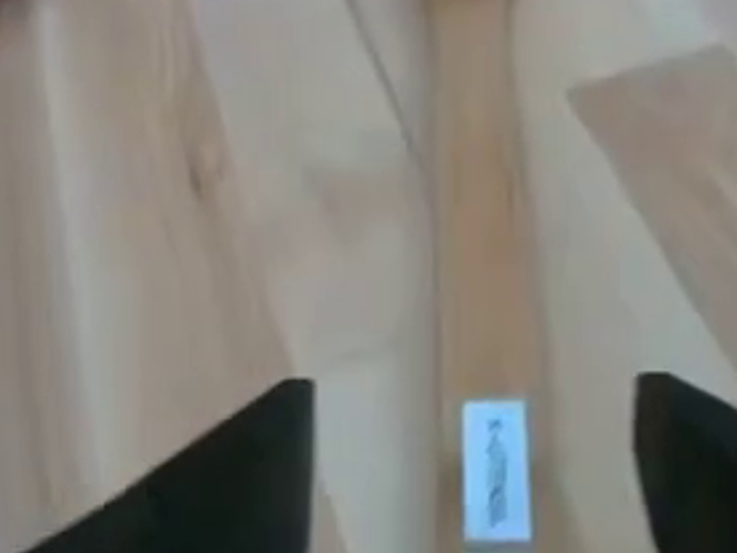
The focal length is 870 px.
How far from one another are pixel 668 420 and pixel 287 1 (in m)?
0.20

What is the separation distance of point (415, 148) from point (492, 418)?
0.08 metres

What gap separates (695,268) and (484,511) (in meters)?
0.07

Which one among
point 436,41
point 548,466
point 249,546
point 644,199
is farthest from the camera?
point 436,41

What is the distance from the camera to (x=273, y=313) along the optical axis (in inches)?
7.74

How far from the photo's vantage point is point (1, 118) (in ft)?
0.79

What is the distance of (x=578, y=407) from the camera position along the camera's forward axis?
17.6 centimetres

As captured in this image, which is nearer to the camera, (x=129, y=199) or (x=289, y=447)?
(x=289, y=447)

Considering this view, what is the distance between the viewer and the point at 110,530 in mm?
68

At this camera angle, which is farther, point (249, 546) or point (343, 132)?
point (343, 132)

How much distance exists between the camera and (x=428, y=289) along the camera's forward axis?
0.641 feet

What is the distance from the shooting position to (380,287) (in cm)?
19.7

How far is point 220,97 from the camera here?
0.774 ft

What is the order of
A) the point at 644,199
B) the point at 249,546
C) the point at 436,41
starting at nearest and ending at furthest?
the point at 249,546
the point at 644,199
the point at 436,41

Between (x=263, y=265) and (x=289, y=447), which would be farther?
(x=263, y=265)

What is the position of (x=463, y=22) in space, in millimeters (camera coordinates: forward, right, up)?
(237, 26, 70)

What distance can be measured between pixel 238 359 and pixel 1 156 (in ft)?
0.31

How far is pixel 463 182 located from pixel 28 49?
13.8cm

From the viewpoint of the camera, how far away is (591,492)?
0.17 metres

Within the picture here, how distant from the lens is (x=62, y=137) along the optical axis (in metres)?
0.23

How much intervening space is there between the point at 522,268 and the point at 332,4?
0.347 ft

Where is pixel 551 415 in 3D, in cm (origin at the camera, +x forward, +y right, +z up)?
(17.6, 3.8, -2.8)

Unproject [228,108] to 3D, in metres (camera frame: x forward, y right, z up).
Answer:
(0.234, -0.037, 0.045)
